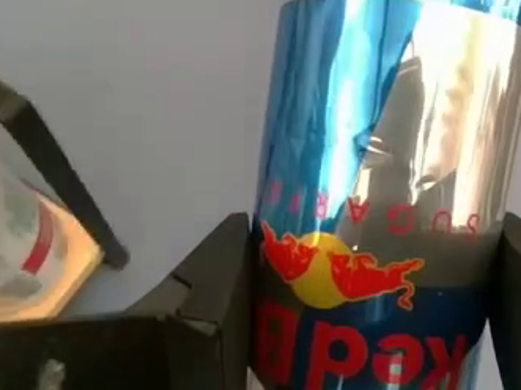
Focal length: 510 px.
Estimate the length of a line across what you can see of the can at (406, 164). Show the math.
Actual size ≈ 4.4 cm
Endpoints: (263, 145), (508, 179)
Size in the image = √((508 − 263)² + (179 − 145)²) = 247 px
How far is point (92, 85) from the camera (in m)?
0.360
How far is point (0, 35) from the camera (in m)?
0.369
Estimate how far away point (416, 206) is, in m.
0.082
